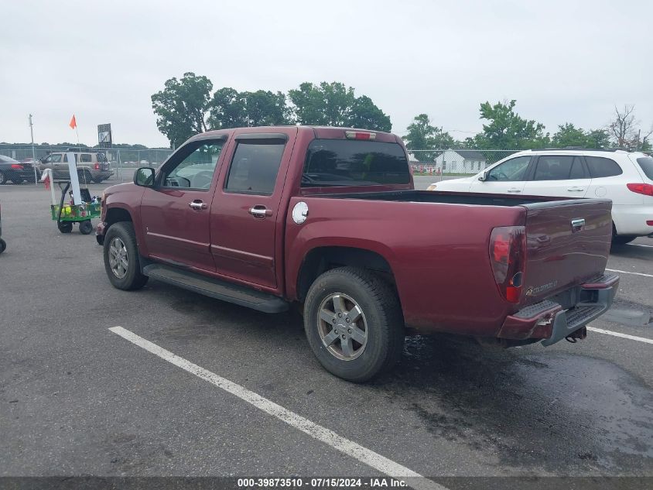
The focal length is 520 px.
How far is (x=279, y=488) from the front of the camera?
2621mm

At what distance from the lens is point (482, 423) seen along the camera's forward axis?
10.8 ft

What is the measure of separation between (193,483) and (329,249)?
188cm

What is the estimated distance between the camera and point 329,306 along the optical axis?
3938mm

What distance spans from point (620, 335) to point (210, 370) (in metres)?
3.78

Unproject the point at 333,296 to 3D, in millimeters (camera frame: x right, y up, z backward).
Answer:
(48, -372, -3816)

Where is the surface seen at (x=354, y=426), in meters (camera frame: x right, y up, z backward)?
(0.17, -1.11, -3.21)

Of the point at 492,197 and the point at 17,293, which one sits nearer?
the point at 492,197

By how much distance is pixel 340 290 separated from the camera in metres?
3.74

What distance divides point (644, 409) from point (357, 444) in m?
2.01

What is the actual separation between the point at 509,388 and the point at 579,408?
47cm

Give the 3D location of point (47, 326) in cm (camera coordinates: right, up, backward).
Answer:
(-263, -77, -494)

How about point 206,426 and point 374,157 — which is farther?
point 374,157

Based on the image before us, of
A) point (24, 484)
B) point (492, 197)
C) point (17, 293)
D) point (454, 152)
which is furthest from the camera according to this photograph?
point (454, 152)

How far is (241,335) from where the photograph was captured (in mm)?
4800

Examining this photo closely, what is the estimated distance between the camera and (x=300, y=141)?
4265 millimetres

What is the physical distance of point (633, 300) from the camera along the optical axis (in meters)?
6.15

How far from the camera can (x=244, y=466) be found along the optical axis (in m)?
2.78

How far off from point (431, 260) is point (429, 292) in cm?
21

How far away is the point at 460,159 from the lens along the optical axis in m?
23.0

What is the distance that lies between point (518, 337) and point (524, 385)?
1013mm

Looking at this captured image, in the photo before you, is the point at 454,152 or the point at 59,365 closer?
the point at 59,365

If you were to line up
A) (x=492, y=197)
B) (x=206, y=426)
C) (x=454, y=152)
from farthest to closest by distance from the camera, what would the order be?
1. (x=454, y=152)
2. (x=492, y=197)
3. (x=206, y=426)
